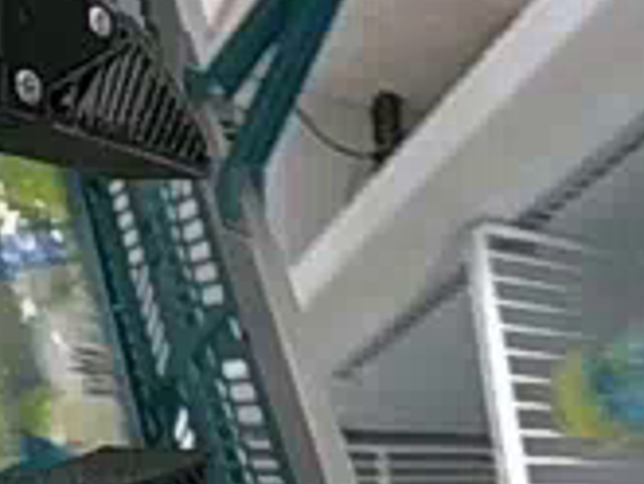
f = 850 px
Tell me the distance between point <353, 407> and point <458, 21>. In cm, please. 82.5
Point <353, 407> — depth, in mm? 885
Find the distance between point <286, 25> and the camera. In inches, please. 10.4
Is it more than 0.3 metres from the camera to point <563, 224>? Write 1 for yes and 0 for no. 1
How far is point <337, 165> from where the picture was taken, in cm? 159.4
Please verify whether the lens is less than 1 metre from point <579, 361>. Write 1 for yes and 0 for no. 1
